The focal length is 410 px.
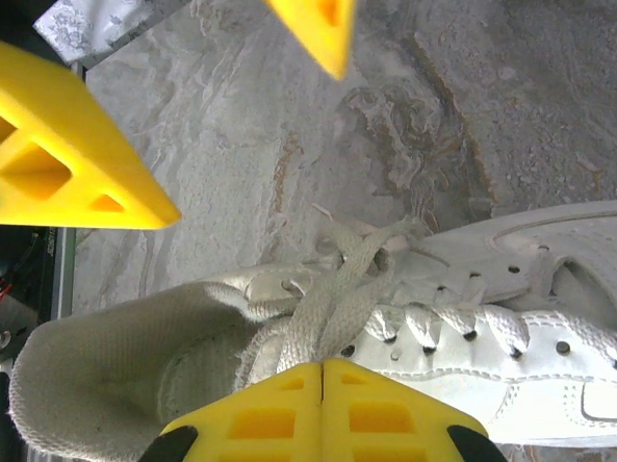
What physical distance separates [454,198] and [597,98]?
0.098 metres

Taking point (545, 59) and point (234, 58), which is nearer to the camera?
point (545, 59)

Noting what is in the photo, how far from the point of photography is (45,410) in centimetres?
14.2

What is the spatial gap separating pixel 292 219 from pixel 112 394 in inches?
5.93

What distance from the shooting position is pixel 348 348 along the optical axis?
12.1 cm

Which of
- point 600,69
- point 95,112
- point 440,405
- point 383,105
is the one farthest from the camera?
point 383,105

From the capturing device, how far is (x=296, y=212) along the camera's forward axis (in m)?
0.275

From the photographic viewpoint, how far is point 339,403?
7.1 centimetres

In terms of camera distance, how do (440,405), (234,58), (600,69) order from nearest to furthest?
(440,405) < (600,69) < (234,58)

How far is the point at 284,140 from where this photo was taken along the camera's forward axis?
31.3 cm

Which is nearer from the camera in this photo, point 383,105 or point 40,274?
point 383,105

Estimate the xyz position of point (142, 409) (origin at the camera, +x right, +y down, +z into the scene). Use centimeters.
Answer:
(-6.6, 7.1, 16.2)

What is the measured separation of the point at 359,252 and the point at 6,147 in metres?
0.090

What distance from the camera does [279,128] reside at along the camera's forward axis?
322 millimetres

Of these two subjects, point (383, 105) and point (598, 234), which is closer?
point (598, 234)

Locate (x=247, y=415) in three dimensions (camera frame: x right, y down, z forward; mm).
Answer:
(-11, 33, 72)

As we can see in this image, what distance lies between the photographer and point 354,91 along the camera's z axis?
0.307m

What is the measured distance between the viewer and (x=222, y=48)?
41.7 cm

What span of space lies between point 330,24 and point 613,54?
0.233 meters

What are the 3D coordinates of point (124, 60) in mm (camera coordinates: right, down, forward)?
(-226, -209, 500)

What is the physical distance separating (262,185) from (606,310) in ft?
0.745

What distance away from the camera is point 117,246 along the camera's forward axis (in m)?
0.339

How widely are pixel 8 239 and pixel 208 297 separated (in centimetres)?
28.8
